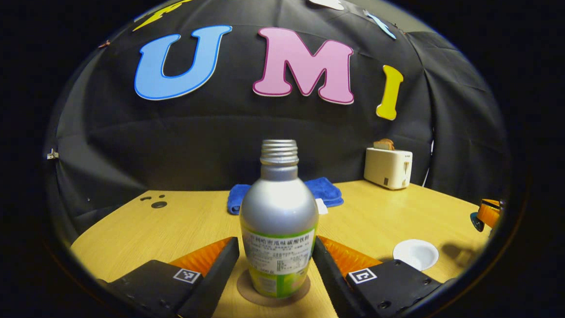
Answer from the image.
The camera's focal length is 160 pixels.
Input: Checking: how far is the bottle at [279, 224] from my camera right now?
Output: 0.084 m
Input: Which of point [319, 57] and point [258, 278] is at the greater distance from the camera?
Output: point [319, 57]
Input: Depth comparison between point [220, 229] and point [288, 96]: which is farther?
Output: point [288, 96]
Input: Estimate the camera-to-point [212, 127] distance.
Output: 0.381 m
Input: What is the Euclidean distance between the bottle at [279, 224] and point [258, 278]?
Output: 0.077 m
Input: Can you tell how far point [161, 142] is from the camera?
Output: 0.345 m
